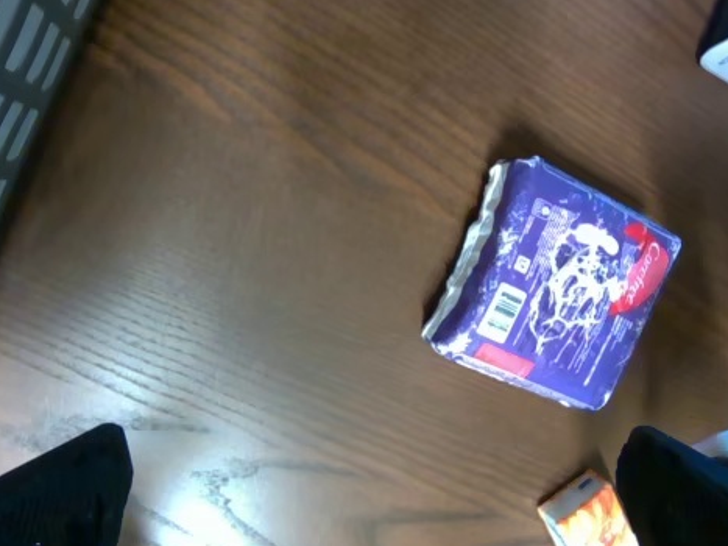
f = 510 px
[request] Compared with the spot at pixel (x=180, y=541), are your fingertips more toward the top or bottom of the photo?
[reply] top
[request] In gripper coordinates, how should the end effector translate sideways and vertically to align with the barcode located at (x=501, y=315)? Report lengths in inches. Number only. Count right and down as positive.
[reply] +3.0, +3.1
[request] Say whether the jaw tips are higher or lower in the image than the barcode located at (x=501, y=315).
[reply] lower
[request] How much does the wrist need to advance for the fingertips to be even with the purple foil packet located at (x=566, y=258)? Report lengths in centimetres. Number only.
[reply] 20.4
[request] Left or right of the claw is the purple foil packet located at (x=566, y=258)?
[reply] right
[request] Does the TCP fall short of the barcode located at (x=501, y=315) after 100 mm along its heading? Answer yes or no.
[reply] yes
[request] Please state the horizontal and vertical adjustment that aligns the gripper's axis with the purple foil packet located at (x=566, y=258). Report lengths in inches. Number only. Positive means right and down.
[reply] +4.6, +2.0
